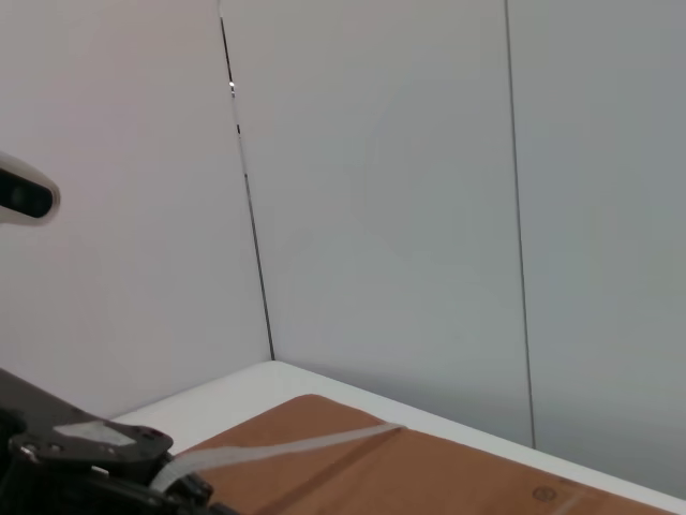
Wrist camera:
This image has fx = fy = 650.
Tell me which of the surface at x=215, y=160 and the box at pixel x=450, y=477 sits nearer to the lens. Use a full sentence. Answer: Measured from the camera, the closer of the surface at x=215, y=160 and the box at pixel x=450, y=477 is the box at pixel x=450, y=477.
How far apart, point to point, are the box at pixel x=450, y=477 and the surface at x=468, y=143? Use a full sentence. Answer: The 3D distance between the box at pixel x=450, y=477 and the surface at x=468, y=143 comes to 30.7 cm.
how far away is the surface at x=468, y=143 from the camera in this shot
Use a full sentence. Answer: The distance between the lens and the surface at x=468, y=143 is 62.5 cm.
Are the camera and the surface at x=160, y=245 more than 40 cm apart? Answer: Yes.
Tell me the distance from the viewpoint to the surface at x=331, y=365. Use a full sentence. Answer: Along the camera's viewing axis, the surface at x=331, y=365 is 82.2 cm out.
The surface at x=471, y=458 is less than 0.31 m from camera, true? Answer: No.
